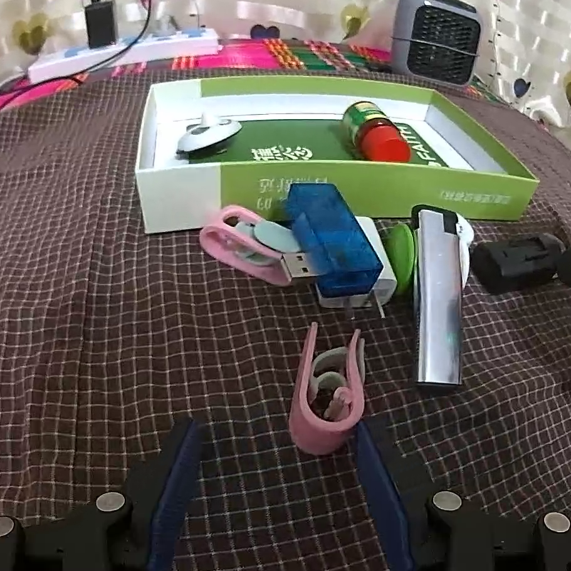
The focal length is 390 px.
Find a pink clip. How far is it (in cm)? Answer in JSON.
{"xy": [319, 437], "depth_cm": 11.5}
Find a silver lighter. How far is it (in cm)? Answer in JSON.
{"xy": [437, 244], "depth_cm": 14.8}
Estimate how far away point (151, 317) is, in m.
0.155
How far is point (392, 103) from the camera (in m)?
0.283
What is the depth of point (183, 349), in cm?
14.7
